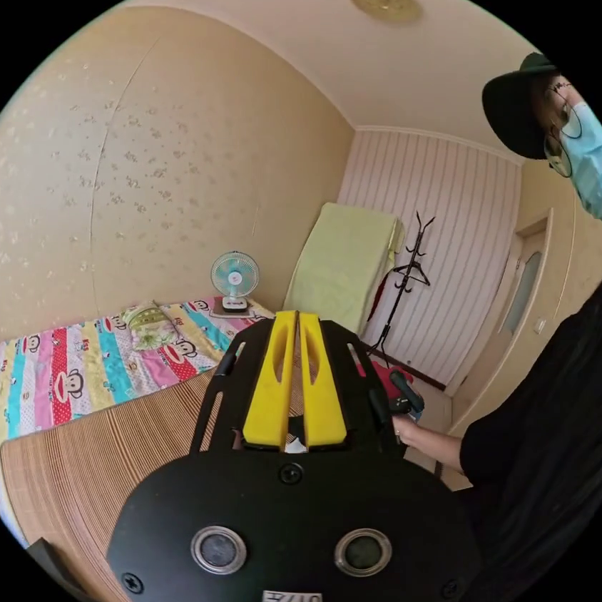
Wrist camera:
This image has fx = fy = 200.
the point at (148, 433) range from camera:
0.48m
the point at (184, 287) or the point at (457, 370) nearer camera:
The point at (184, 287)
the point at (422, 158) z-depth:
1.69m
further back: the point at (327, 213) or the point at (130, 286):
The point at (327, 213)
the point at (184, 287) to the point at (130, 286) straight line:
0.41m
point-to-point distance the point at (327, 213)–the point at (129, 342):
2.17m
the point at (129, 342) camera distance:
0.84m
